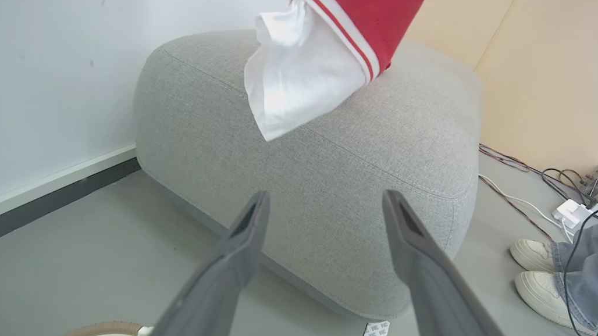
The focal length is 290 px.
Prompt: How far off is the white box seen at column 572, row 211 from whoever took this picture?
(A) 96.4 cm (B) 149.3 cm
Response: A

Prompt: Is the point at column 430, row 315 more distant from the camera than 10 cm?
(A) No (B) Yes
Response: A

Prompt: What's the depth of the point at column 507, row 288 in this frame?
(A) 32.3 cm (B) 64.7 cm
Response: B

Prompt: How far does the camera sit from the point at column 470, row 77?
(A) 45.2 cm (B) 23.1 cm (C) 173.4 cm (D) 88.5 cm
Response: D

